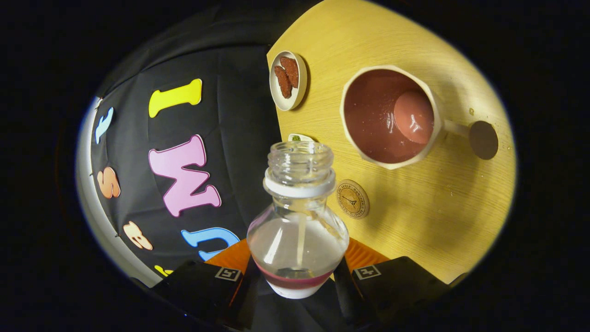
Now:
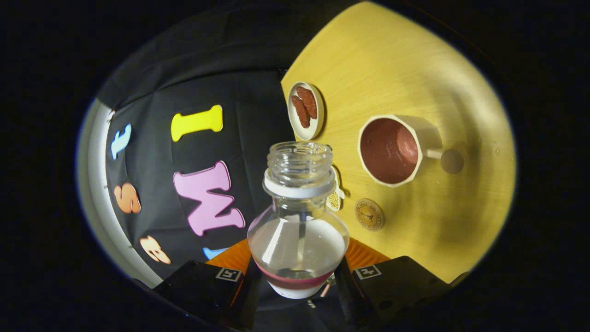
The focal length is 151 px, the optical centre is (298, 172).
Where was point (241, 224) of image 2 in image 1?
[217, 202]
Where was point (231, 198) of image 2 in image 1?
[207, 174]
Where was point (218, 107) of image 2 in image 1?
[198, 80]
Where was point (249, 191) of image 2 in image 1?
[225, 166]
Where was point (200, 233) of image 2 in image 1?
[176, 214]
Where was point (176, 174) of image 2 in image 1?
[151, 151]
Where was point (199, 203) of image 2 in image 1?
[174, 180]
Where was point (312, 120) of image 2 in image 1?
[294, 89]
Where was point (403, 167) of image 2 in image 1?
[399, 144]
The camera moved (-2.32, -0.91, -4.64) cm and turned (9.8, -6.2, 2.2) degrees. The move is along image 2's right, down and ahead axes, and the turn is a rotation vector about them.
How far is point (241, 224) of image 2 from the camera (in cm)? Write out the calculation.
Same point in image 1: (217, 202)
Lens distortion: too large to triangulate
Depth by eye: about 64.5 cm
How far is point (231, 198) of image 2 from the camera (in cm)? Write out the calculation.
Same point in image 1: (207, 174)
Lens distortion: too large to triangulate
Depth by eye: about 64.2 cm
